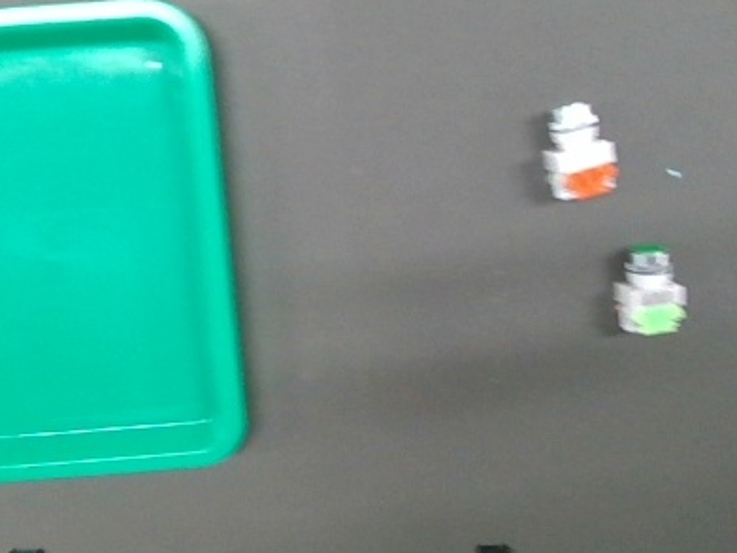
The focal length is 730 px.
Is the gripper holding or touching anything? No, it doesn't appear to be holding or touching anything.
How far off is the green tray at (23, 234) from whoever took this picture? Round it. Answer in a sentence. Its depth is about 51 centimetres.
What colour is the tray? Bright green
Where along the depth axis is the point at (319, 480), counting from the camera? Round it. Tell me briefly. Depth: 59 centimetres.
For this image, determine the depth of the point at (125, 514). Round it. Tell me briefly. Looks like 58 centimetres.
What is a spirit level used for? It is used to check whether a surface is perfectly horizontal or vertical.
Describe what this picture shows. A tray lies on a plain flat surface, with two small, mostly white objects a little way off to its right.
